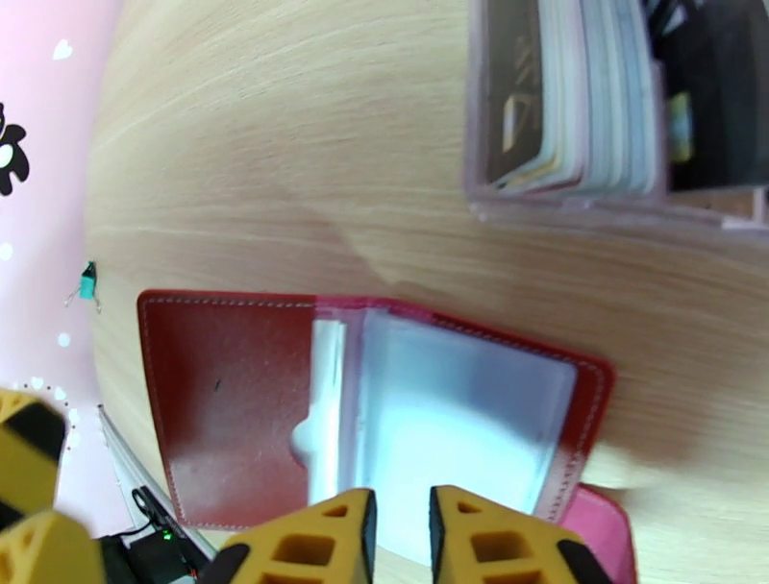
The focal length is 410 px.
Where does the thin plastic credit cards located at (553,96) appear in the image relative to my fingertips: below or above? In the image, the thin plastic credit cards located at (553,96) is above the fingertips.
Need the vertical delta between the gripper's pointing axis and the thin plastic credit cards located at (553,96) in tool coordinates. Jog 0.09 m up.
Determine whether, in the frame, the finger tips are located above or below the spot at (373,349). In the frame, the finger tips are below the spot at (373,349).
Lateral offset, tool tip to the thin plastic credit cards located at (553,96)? It's 0.02 m right.
